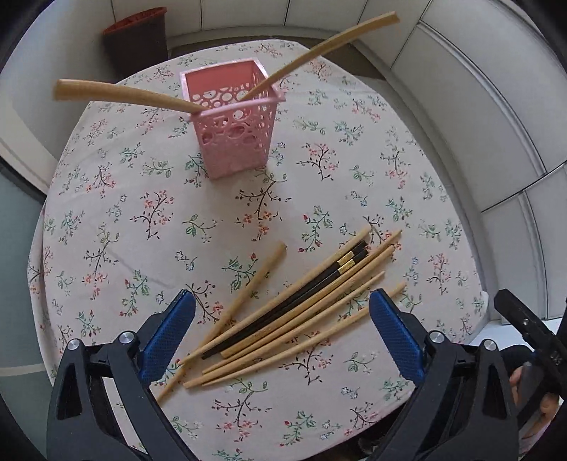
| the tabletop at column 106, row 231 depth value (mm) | 189 |
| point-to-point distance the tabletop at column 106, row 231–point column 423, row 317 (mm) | 390 |
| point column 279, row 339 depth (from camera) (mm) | 186 |
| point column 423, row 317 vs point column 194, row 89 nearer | point column 194, row 89 |
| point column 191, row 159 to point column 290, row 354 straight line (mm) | 236 |
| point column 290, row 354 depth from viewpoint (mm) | 184 |
